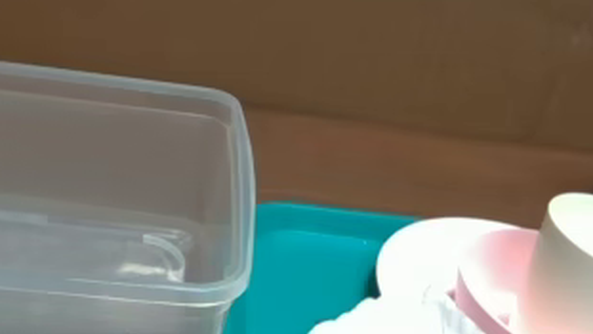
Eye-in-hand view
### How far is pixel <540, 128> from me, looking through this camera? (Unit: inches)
26.3 inches

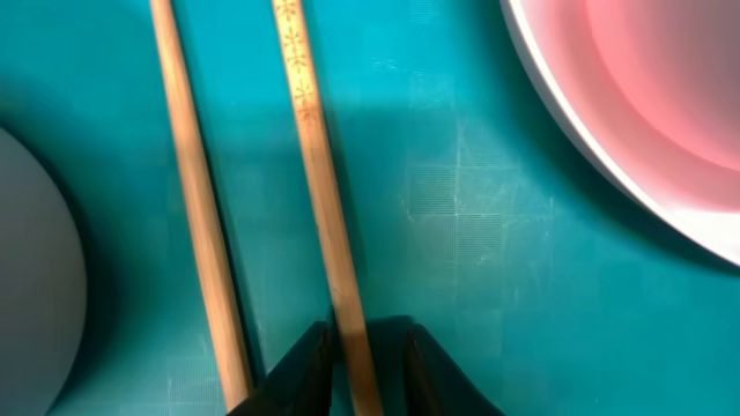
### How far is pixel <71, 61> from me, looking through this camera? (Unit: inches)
3.9 inches

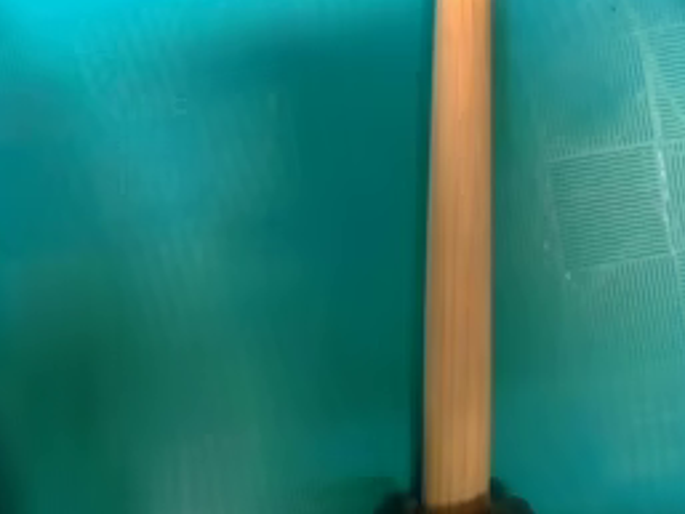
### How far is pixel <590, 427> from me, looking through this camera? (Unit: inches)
3.8 inches

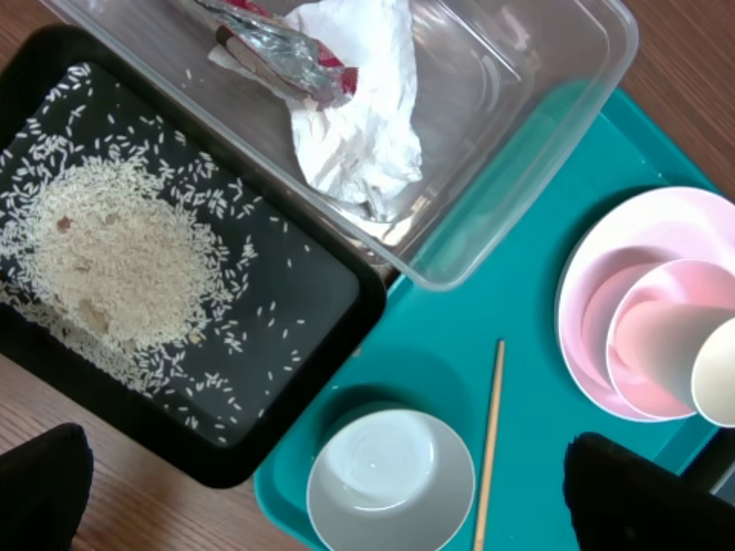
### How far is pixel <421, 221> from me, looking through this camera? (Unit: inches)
14.4 inches

